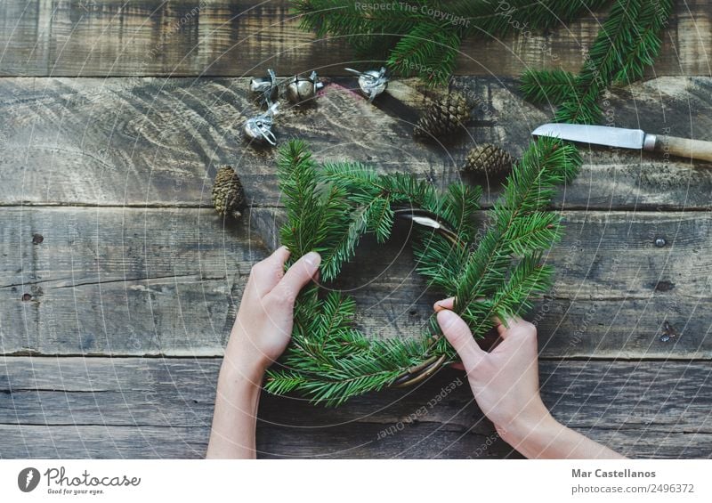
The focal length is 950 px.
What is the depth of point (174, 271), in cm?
89.3
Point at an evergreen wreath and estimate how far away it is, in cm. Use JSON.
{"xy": [436, 252], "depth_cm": 86.1}
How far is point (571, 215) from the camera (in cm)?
88.8
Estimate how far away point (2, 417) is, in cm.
88.4
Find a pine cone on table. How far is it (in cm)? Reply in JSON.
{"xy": [443, 117], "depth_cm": 88.2}
